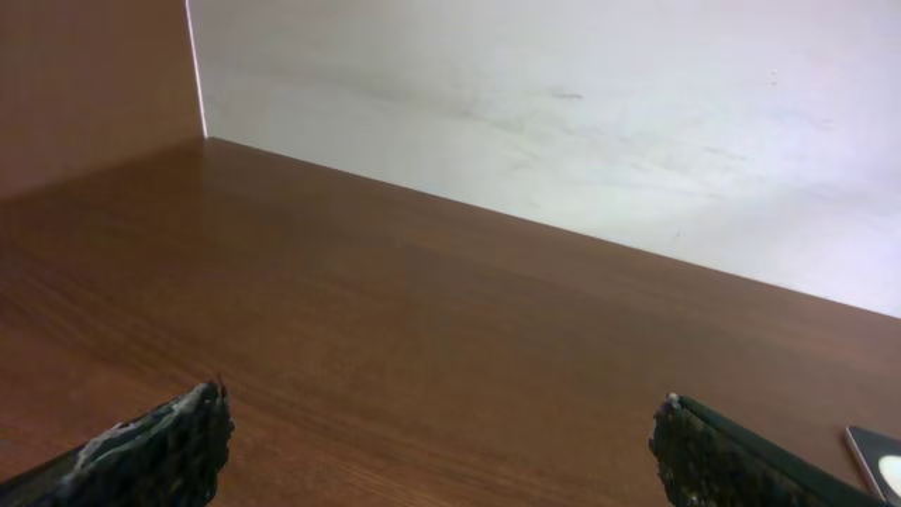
> how much further forward from fingertips to the phone at (874,448)
(a) 11.7 cm
(b) 17.8 cm
(c) 7.8 cm
(d) 5.1 cm
b
> What two moves in the plane at right angles to the fingers would put the TCP in line with the phone at (874,448)?
(a) right 32.6 cm, up 21.5 cm
(b) left 32.6 cm, up 21.5 cm
(c) left 32.6 cm, down 21.5 cm
(d) right 32.6 cm, down 21.5 cm
d
